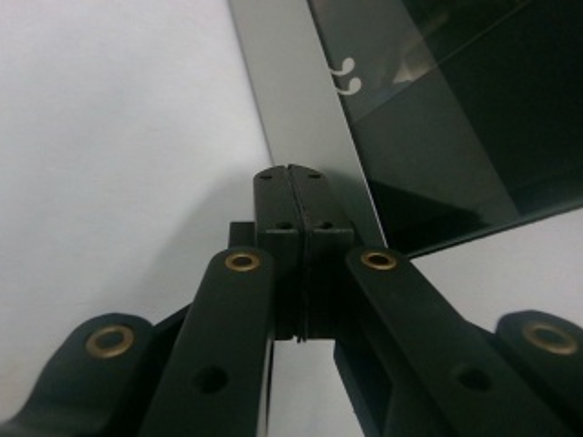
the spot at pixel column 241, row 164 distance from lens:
11 centimetres
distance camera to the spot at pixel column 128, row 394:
5 centimetres
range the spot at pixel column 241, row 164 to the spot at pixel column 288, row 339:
5 centimetres
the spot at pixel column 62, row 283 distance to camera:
9 centimetres
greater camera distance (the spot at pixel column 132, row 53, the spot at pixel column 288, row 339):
the spot at pixel column 132, row 53
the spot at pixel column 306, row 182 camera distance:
10 centimetres
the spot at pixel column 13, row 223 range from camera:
9 centimetres
